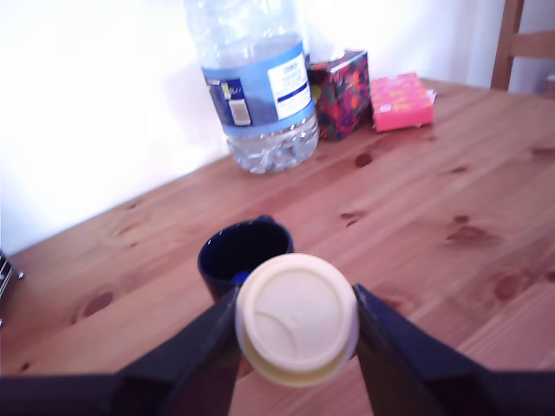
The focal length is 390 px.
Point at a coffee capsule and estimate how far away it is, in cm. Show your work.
Location: (297, 317)
Edges: (297, 253), (297, 386)
Span in the image = 386 - 253 = 133 px
Physical span ≈ 3.7 cm
Depth = focal length · physical span / span in the image = 390 · 3.7 / 133 = 10.8 cm
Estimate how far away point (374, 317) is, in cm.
10.1
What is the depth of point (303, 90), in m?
0.57
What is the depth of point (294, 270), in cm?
11.7
